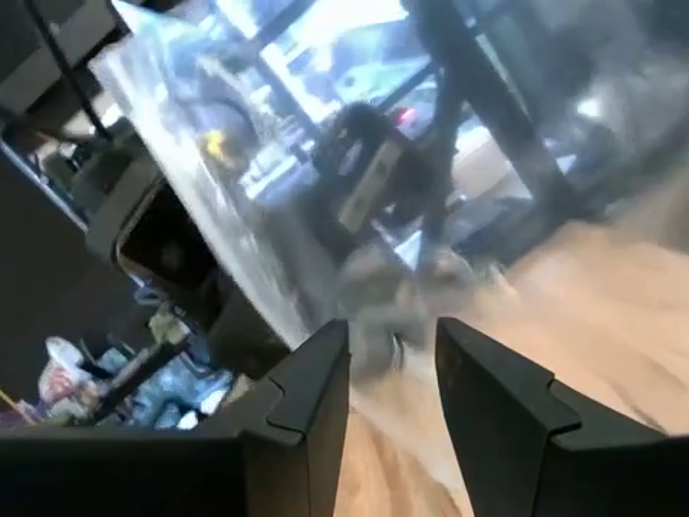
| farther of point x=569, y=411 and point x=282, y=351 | point x=282, y=351 |
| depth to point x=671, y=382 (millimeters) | 320 |
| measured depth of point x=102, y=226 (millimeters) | 193 |
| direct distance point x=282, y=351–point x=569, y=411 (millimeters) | 132 |
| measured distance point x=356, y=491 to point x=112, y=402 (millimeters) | 1781 |
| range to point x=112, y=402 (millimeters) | 1890 |
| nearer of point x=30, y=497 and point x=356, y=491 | point x=30, y=497 |
